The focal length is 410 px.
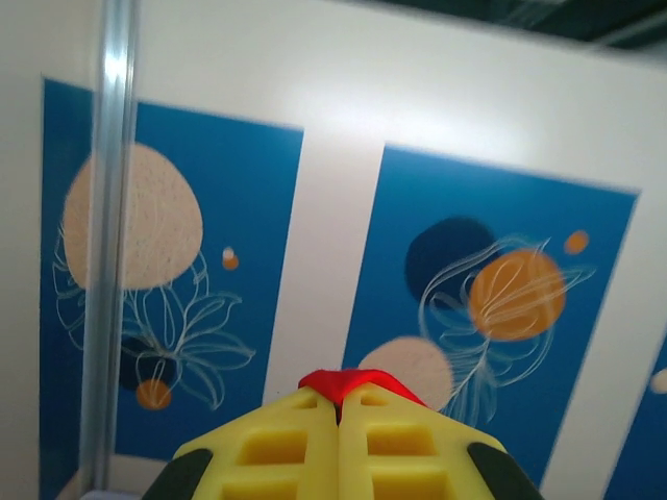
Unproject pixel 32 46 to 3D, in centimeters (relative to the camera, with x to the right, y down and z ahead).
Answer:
(-32.2, -21.7, 43.4)

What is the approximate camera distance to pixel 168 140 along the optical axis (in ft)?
1.995

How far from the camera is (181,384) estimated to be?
0.700 metres

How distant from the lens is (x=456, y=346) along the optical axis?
0.694 m

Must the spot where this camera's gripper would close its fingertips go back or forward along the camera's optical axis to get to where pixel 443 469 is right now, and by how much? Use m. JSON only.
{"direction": "back", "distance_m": 0.035}

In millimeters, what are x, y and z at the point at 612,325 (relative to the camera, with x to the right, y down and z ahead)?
(474, 130, 691)

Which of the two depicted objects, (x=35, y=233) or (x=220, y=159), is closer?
(x=35, y=233)

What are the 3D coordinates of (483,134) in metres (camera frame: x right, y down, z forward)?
(0.225, -0.173, 0.617)

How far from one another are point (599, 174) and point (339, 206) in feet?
1.345

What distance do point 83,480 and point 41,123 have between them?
0.599 meters

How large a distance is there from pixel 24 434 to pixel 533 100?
0.842 metres

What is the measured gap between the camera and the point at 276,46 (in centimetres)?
58.3

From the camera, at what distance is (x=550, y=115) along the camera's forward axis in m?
0.612

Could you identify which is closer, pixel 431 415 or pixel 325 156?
pixel 431 415

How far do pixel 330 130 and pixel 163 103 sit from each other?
249 millimetres

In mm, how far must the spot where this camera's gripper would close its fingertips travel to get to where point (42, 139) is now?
533

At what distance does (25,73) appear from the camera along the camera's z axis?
430mm

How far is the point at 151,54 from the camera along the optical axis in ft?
1.906

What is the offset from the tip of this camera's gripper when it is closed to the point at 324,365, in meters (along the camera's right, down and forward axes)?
(-0.018, 0.162, 0.603)

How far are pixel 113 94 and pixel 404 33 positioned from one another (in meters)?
0.420

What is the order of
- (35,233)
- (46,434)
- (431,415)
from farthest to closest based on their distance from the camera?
(46,434) → (35,233) → (431,415)

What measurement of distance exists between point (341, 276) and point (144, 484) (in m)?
0.536

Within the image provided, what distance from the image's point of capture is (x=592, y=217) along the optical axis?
2.128 ft

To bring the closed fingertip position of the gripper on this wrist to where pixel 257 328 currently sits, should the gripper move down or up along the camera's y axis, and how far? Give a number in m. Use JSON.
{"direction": "down", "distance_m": 0.096}

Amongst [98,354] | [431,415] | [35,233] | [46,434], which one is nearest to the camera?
[431,415]

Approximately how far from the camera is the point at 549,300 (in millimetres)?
679

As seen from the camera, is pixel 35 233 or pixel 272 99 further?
pixel 272 99
